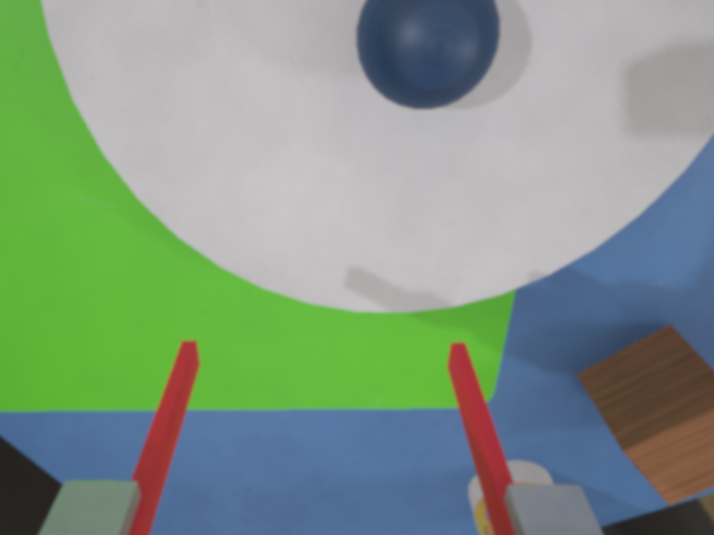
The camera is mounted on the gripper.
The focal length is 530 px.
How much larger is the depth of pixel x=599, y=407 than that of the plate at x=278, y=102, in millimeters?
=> 67
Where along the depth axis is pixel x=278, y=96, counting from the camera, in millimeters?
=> 200
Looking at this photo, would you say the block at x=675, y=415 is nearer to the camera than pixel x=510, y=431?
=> yes
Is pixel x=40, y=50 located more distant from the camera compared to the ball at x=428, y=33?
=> yes
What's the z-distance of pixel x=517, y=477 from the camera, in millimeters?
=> 316
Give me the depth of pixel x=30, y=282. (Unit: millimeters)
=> 242
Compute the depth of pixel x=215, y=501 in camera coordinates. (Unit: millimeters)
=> 335
